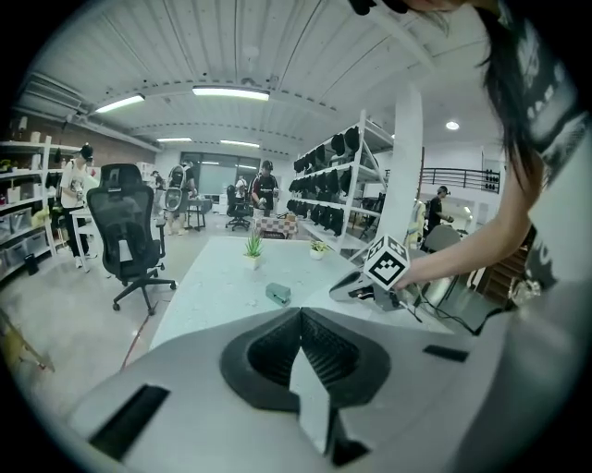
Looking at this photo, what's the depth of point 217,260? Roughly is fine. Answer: 0.4 m
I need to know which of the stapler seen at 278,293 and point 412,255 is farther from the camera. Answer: Point 412,255
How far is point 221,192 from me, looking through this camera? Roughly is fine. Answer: 4.7 m
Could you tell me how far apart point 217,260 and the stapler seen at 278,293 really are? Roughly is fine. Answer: 0.3 m
